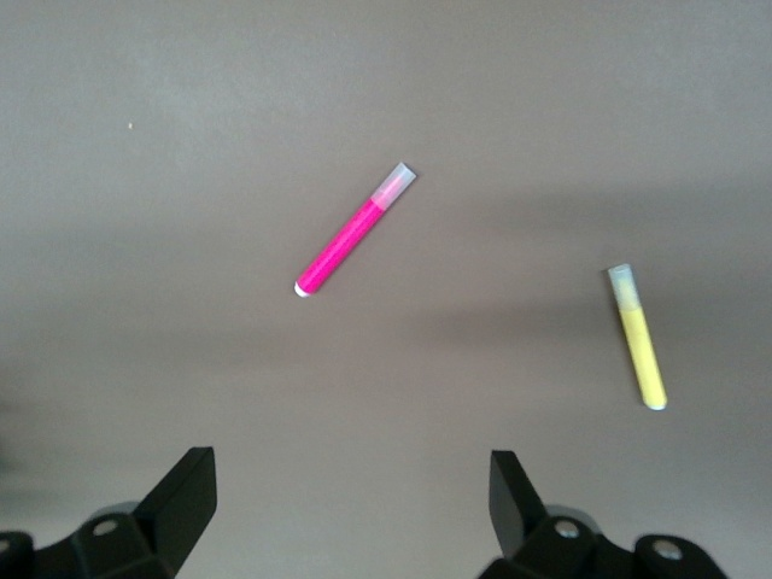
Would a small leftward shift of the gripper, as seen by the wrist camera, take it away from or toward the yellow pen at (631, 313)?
away from
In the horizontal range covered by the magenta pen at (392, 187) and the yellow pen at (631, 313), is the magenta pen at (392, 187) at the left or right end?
left
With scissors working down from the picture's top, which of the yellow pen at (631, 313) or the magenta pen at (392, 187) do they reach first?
the magenta pen
